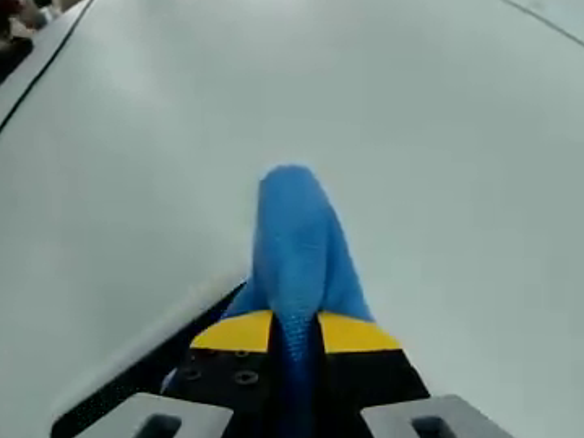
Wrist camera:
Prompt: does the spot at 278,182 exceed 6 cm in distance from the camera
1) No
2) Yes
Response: 2) Yes

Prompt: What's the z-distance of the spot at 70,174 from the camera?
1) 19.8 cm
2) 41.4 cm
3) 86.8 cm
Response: 1) 19.8 cm

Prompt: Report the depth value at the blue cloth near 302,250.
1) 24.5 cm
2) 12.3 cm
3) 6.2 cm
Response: 2) 12.3 cm

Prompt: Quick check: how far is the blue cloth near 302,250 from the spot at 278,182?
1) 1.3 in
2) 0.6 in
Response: 1) 1.3 in

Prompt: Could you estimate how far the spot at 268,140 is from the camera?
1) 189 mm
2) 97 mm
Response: 1) 189 mm

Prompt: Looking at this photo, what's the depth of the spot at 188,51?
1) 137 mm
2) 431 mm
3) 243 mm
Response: 3) 243 mm

